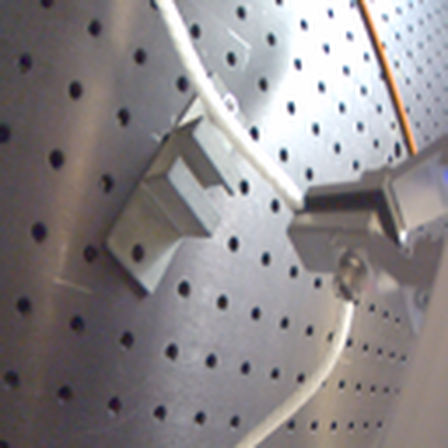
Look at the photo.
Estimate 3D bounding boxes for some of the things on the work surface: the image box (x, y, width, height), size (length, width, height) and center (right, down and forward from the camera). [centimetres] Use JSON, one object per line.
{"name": "gray metal bracket", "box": [105, 98, 133, 196], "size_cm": [7.0, 2.9, 2.8], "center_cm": [-1.9, -1.1, 16.4]}

